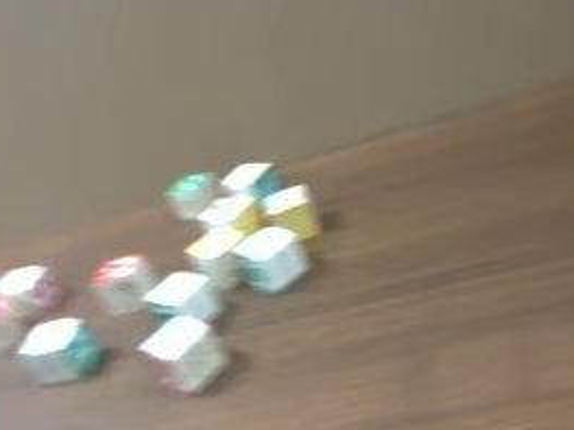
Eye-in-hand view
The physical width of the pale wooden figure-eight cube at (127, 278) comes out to 1.7 inches.
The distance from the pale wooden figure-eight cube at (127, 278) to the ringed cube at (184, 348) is 4.8 inches.
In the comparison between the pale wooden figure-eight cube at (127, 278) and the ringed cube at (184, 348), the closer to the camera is the ringed cube.
